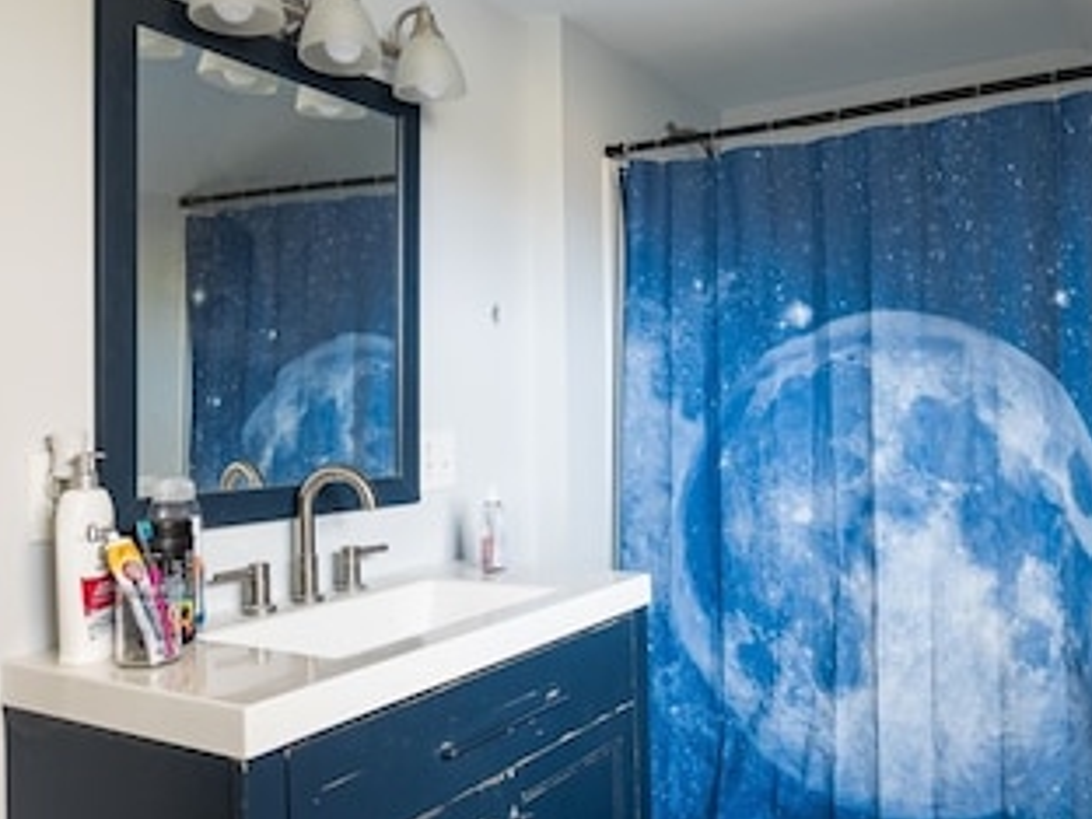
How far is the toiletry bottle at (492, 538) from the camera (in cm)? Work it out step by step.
Edge pixels: (489, 491), (491, 575)
Real size across the view ≈ 18.4 cm
Apparent size = √((491 - 489)² + (575 - 491)²) = 84 px
Focal length ≈ 980 px
Distance from the camera = focal length · real size / apparent size = 980 · 18.4 / 84 = 214.7 cm
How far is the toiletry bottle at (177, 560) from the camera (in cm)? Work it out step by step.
Edge pixels: (169, 476), (179, 643)
Real size across the view ≈ 24.9 cm
Apparent size = √((179 - 169)² + (643 - 476)²) = 167 px
Distance from the camera = focal length · real size / apparent size = 980 · 24.9 / 167 = 146.1 cm
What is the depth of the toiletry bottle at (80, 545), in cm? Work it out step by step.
Edge pixels: (83, 449), (83, 666)
Real size across the view ≈ 30.2 cm
Apparent size = 666 - 449 = 217 px
Distance from the camera = focal length · real size / apparent size = 980 · 30.2 / 217 = 136.4 cm
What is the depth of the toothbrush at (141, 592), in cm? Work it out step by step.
Edge pixels: (126, 536), (147, 664)
Real size across the view ≈ 18.0 cm
Apparent size = √((147 - 126)² + (664 - 536)²) = 130 px
Distance from the camera = focal length · real size / apparent size = 980 · 18.0 / 130 = 135.7 cm
